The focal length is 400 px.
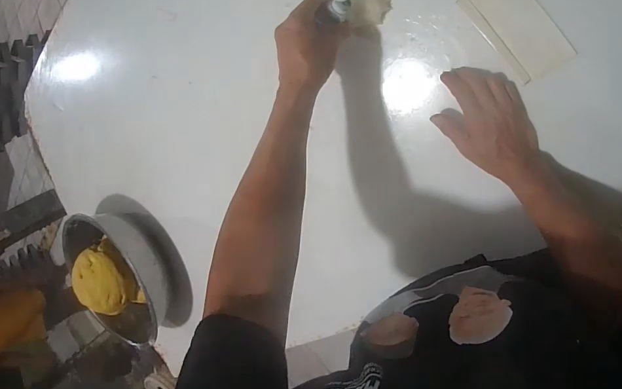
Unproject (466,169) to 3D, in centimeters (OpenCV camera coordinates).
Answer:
(22.3, -3.7, 54.8)

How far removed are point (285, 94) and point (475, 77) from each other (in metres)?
0.234

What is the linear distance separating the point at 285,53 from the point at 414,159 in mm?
246

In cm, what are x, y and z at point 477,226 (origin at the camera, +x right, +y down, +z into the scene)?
(24.9, 4.9, 56.8)

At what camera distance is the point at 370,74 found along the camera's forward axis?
1.807ft

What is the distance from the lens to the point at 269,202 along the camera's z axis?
0.398 meters

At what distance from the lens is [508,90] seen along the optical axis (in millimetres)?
453

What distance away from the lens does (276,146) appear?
41.7cm

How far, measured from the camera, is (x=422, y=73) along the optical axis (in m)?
0.523

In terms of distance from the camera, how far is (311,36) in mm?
441

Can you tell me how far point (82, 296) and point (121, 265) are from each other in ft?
0.433

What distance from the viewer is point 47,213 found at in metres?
2.477

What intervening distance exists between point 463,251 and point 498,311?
29.1cm

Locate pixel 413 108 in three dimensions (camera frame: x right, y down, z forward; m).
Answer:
(0.142, -0.122, 0.545)

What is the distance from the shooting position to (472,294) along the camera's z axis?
346 mm

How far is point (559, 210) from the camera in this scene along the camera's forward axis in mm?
397
